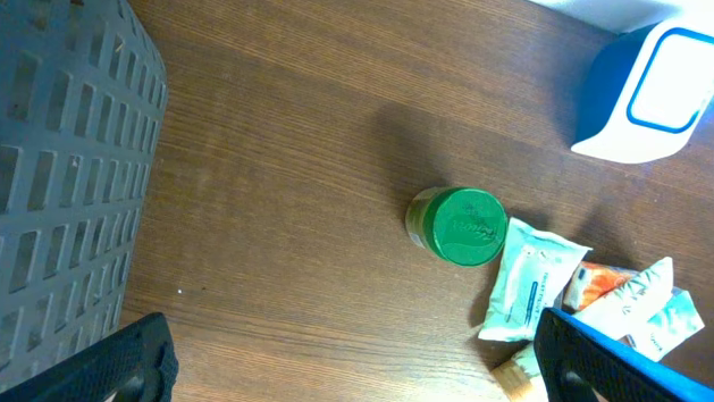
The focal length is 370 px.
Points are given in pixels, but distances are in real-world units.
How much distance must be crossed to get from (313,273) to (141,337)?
0.952 feet

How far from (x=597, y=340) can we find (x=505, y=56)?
1.267 feet

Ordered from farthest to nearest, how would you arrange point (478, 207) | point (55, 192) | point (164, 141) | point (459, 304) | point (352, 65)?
point (459, 304) > point (352, 65) > point (164, 141) > point (478, 207) > point (55, 192)

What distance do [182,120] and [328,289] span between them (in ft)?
0.708

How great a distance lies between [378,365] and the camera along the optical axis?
384 mm

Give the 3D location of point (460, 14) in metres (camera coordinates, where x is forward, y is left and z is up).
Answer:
(0.386, -0.109, 0.197)

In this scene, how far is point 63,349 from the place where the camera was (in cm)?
21.9

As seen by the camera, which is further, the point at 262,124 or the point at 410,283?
the point at 410,283

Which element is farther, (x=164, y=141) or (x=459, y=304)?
(x=459, y=304)

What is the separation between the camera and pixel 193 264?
352 mm

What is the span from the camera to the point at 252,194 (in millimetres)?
359

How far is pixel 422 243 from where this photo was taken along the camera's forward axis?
0.338 m

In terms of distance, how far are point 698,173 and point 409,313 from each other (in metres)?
0.388

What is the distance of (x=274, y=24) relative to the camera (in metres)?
0.358

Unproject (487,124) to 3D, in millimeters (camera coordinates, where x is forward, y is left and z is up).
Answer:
(394, -140, 82)

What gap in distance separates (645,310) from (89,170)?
49.0 centimetres

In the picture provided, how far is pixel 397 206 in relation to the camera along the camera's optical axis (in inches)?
15.03

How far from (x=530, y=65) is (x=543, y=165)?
0.110 metres

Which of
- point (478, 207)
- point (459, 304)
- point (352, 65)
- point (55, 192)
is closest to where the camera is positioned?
point (55, 192)

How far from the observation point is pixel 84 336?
0.814ft

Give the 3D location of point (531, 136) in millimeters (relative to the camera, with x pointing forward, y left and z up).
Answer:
(403, -192, 70)

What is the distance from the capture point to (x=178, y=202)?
0.349 m
